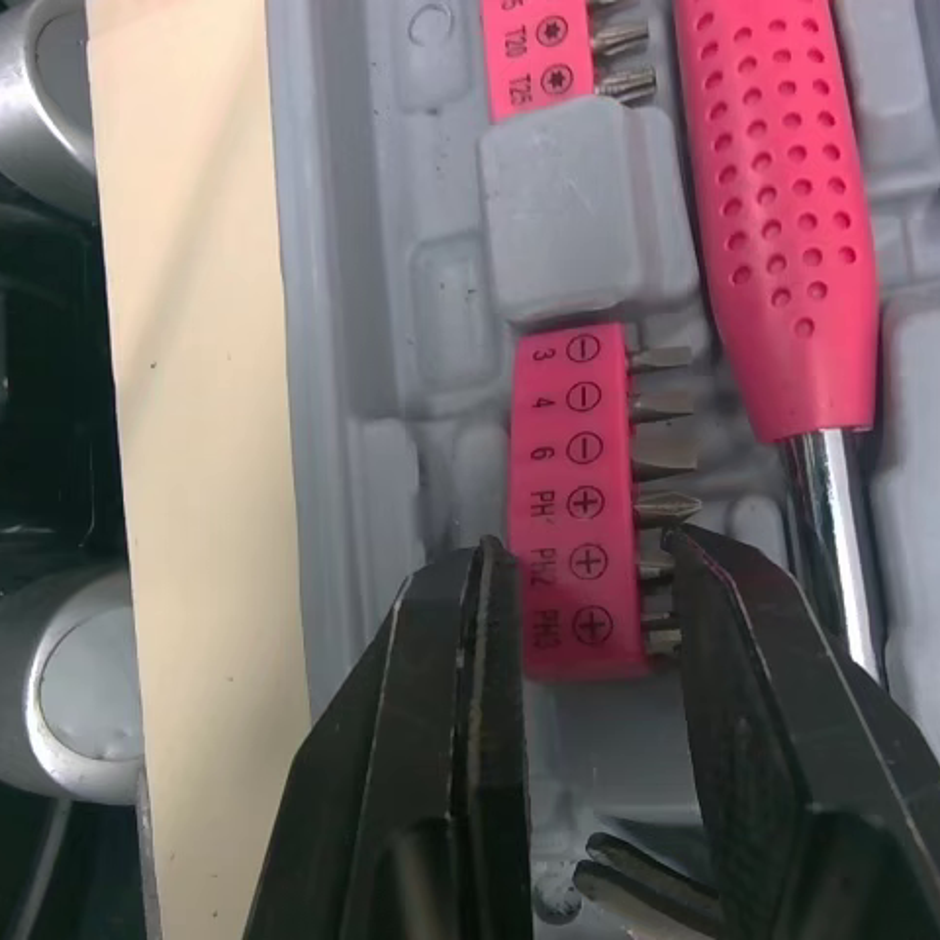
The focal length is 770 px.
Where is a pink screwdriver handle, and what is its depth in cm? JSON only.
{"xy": [776, 165], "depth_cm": 9.9}
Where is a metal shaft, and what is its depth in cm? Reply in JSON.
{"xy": [829, 498], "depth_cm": 9.9}
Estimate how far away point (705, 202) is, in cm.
10.5
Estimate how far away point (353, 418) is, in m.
0.112
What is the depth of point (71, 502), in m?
0.280
